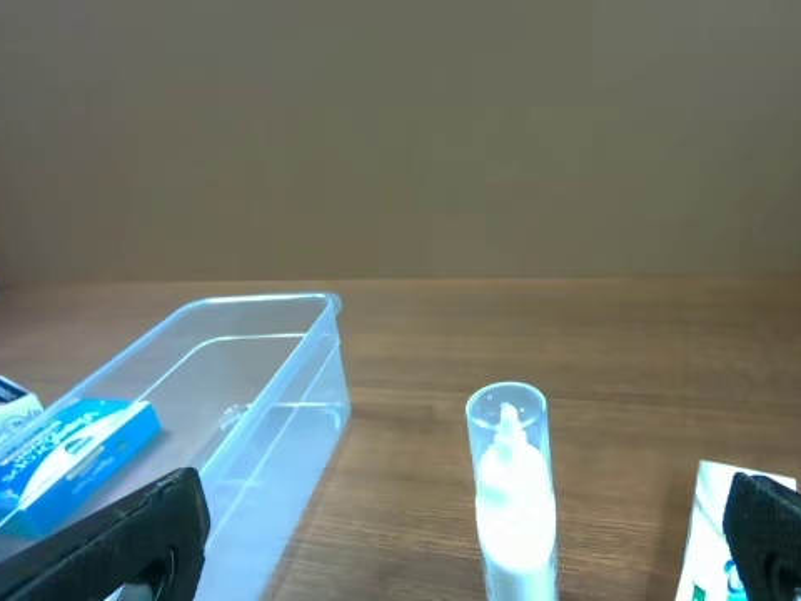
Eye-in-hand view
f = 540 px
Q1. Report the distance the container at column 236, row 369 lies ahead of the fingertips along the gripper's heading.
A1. 29.4 cm

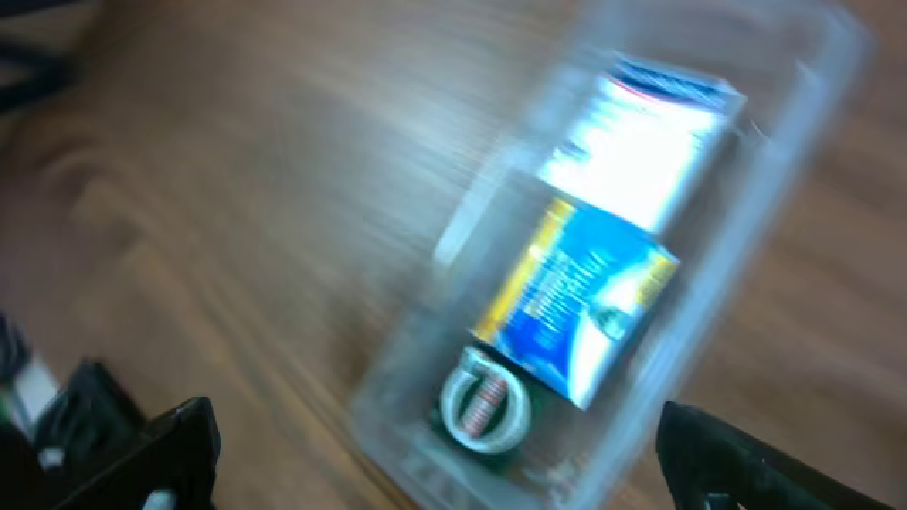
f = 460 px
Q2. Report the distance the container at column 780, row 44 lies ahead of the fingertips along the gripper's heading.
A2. 29.1 cm

